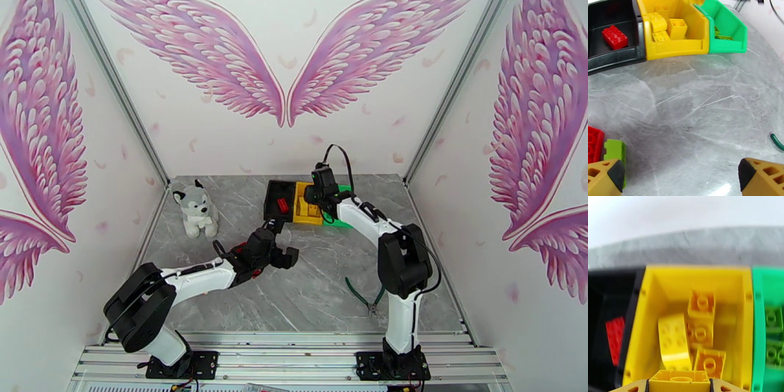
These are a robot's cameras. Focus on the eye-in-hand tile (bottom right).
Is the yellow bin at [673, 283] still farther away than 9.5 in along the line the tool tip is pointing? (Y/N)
N
